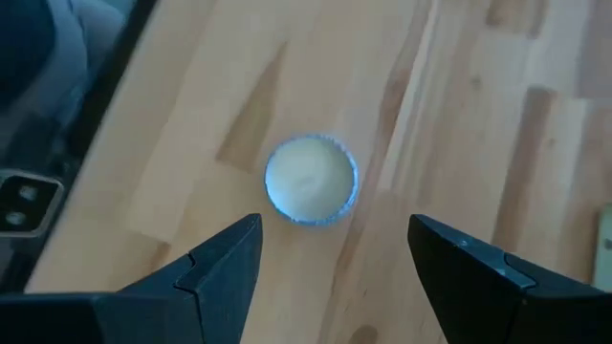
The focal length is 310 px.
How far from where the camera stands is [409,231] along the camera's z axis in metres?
0.11

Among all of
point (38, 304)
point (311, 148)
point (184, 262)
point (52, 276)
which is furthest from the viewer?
point (52, 276)

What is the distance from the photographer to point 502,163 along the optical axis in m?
0.23

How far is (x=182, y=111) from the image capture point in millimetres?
248

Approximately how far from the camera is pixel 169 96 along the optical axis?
0.25 m

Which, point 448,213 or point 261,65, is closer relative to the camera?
point 448,213

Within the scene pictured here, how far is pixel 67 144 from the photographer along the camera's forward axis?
24.4cm

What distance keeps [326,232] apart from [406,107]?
113mm

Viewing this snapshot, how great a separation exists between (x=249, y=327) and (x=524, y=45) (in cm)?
29.8

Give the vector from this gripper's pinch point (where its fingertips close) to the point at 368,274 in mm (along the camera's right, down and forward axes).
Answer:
(29, 53, 108)

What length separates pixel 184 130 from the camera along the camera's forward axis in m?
0.24

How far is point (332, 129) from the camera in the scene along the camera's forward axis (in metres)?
0.24

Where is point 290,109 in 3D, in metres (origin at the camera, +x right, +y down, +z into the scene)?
(-0.018, -0.050, 0.243)

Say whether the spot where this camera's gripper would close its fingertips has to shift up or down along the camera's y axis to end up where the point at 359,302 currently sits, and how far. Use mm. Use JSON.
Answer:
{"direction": "down", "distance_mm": 72}

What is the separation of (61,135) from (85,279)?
0.11m

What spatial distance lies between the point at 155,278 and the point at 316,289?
17.1cm

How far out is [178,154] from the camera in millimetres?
242

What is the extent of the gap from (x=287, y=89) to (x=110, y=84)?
14.9 centimetres

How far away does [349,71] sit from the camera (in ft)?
0.81

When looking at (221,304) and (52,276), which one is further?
(52,276)

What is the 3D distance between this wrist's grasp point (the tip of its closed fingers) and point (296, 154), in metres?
0.10

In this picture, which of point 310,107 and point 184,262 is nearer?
point 184,262

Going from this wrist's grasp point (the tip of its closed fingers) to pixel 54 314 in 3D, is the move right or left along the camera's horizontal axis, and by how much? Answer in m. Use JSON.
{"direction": "left", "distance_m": 0.039}

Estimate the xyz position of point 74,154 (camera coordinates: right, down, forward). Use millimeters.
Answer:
(-191, -15, 245)

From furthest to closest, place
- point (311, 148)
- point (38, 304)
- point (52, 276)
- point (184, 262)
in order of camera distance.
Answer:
1. point (52, 276)
2. point (311, 148)
3. point (184, 262)
4. point (38, 304)

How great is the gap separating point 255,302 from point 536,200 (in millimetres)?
213

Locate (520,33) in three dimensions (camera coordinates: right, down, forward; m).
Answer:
(0.164, -0.110, 0.242)
